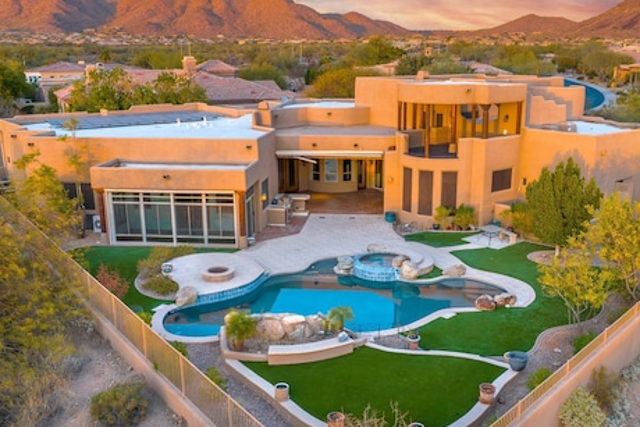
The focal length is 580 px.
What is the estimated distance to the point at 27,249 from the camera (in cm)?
1683

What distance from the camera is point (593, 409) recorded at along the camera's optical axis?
39.6ft

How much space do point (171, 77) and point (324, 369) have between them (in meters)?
35.9

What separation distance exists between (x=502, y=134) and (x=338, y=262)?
11.8 metres

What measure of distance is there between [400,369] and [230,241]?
11.9 m

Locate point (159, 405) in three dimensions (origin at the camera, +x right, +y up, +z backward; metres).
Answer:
(-3.53, -4.22, -13.07)

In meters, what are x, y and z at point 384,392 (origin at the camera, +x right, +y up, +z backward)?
(1.49, -4.13, -13.43)

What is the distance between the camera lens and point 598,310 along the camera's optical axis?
18.1m

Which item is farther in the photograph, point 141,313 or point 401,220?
point 401,220

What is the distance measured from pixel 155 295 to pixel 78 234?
8.24 m

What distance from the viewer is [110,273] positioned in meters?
20.9

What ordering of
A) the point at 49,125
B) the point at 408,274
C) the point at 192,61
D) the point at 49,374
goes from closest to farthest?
the point at 49,374 → the point at 408,274 → the point at 49,125 → the point at 192,61

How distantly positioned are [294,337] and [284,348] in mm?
1053

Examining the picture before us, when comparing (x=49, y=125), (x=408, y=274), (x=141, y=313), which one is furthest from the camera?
(x=49, y=125)

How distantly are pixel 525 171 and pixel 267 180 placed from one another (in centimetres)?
1239

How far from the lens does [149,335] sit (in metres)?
13.7

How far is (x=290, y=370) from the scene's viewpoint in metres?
14.6

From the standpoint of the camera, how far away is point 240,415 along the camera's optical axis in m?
10.6

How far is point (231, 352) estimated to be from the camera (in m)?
15.2

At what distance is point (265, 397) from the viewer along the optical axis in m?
13.5

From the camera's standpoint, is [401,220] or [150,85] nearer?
[401,220]

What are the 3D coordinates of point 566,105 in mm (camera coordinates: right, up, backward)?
(13759, 6045, -31924)

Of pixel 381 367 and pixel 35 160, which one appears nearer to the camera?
pixel 381 367
